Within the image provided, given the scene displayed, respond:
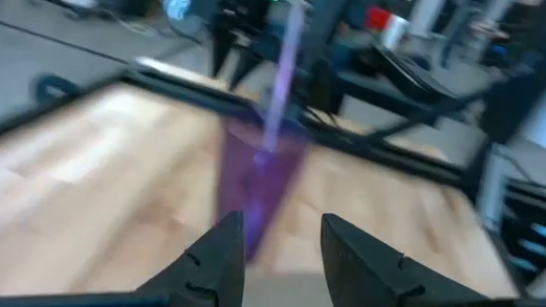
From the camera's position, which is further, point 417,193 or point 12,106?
point 12,106

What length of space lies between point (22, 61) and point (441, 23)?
4213mm

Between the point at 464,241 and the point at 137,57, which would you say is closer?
the point at 464,241

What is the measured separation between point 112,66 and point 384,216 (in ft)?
9.595

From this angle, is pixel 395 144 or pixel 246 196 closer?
pixel 246 196

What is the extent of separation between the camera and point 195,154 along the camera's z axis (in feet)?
1.759

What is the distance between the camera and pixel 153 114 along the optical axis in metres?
0.613

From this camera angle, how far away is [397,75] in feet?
3.152

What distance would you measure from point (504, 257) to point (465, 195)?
6.21 inches

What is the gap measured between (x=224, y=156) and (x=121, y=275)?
0.157m

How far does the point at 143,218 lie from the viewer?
0.390m

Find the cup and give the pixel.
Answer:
(254,187)

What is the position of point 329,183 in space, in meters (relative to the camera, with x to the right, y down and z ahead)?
(0.093, 0.051, 0.564)

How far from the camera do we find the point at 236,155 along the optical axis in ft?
0.965

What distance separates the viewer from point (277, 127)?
0.343 m

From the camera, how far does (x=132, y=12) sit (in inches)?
153.07

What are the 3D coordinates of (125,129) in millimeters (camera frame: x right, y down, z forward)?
(-243, -39, 547)

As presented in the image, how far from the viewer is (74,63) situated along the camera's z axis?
2718 millimetres
